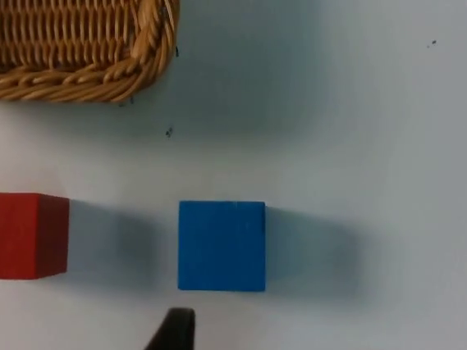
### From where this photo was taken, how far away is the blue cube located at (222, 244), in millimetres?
278

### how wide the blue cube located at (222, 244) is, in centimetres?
4.9

